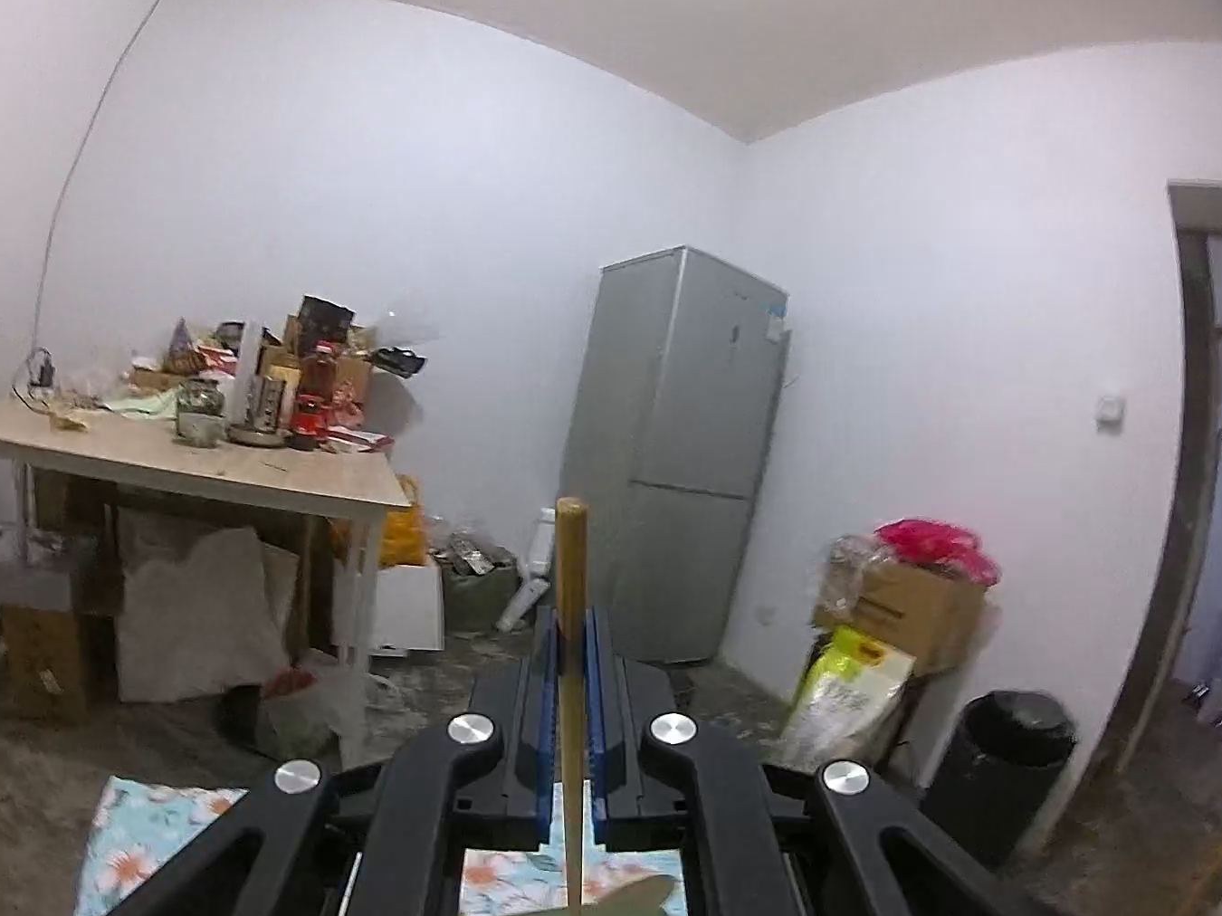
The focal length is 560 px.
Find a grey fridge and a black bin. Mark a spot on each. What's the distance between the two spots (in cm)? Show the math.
Grey fridge: at (687, 333), depth: about 196.4 cm
Black bin: at (1009, 749), depth: about 95.6 cm
Gap in the image plane: about 140.2 cm
Depth gap = 196.4 - 95.6 = 100.8 cm
Distance = sqrt(gap in the image plane^2 + depth gap^2) = sqrt(140.2^2 + 100.8^2) = 172.7 cm
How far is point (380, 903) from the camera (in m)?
0.045
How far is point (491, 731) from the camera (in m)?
0.078
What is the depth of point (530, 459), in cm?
246.5
